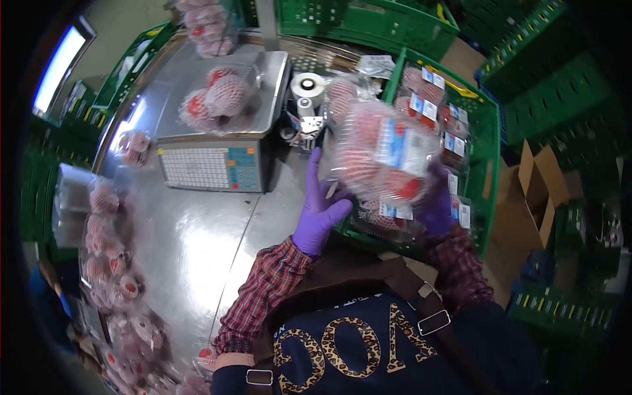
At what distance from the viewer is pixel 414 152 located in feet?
0.835

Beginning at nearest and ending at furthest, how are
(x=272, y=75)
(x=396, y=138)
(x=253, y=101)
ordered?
(x=396, y=138)
(x=253, y=101)
(x=272, y=75)

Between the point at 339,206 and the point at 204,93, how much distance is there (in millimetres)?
334

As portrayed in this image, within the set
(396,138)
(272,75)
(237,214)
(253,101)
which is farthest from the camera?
(237,214)

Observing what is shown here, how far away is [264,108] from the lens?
390 millimetres

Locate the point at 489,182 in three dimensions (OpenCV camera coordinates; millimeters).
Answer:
(478, -56, 460)

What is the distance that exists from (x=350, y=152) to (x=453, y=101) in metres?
0.610

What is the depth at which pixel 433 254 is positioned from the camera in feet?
1.006

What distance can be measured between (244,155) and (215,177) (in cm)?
10.8

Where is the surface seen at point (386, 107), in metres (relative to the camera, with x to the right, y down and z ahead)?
(0.078, -0.128, 0.249)

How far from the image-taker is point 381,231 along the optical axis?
0.476 meters

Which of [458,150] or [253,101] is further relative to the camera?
[458,150]

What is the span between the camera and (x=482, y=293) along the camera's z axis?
0.243 metres

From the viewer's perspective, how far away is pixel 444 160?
1.993 feet

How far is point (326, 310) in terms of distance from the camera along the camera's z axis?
22.9 centimetres

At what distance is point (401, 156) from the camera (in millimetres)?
250

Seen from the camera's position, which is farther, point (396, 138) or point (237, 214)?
point (237, 214)

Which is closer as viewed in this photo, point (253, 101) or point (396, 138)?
point (396, 138)

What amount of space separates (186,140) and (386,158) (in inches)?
17.80

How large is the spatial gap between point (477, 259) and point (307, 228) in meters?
0.319

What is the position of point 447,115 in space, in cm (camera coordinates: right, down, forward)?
(42.1, -30.5, 58.1)

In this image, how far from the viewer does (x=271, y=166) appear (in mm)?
526

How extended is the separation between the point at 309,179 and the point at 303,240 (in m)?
0.087
